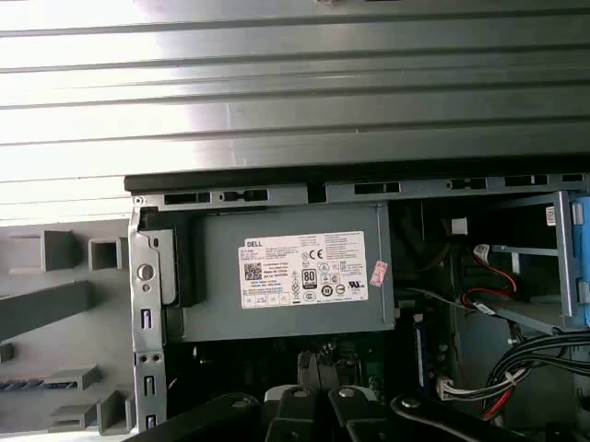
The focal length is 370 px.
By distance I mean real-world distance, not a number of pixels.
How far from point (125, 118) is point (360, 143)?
0.25 m

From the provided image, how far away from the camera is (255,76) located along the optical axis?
1.252 ft

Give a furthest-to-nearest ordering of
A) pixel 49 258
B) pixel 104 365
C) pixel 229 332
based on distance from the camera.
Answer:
pixel 104 365, pixel 49 258, pixel 229 332

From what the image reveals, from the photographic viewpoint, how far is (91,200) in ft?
1.23

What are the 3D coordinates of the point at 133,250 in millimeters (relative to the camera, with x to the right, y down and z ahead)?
(-92, 14, 208)

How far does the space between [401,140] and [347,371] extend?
24.3 cm

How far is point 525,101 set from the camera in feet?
1.27

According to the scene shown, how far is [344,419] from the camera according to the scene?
0.10m

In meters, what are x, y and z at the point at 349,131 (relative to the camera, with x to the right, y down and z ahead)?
(0.059, -0.099, 0.383)

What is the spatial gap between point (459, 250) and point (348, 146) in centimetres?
15.4

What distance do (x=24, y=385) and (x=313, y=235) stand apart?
13.51 inches

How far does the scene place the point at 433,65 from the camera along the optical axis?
0.39 metres

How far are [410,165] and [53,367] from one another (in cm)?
38.8

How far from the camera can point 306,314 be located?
0.22 meters

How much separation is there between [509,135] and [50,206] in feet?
1.60

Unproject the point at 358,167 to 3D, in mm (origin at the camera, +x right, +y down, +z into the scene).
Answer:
(37, -34, 213)

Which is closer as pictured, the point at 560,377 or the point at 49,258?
the point at 49,258

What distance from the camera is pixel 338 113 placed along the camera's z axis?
0.38 meters

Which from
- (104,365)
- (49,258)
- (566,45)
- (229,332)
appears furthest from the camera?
(566,45)

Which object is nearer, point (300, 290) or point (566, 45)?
point (300, 290)

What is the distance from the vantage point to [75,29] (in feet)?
1.24

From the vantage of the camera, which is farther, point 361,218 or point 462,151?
point 462,151

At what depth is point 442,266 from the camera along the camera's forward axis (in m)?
0.38
